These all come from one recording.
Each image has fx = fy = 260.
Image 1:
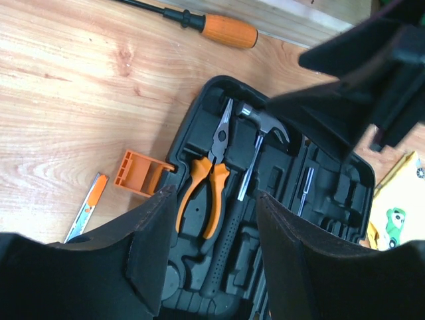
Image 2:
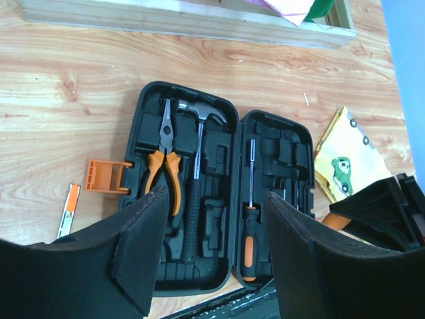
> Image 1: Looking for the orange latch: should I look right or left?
Left
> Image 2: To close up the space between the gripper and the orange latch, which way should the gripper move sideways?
Left
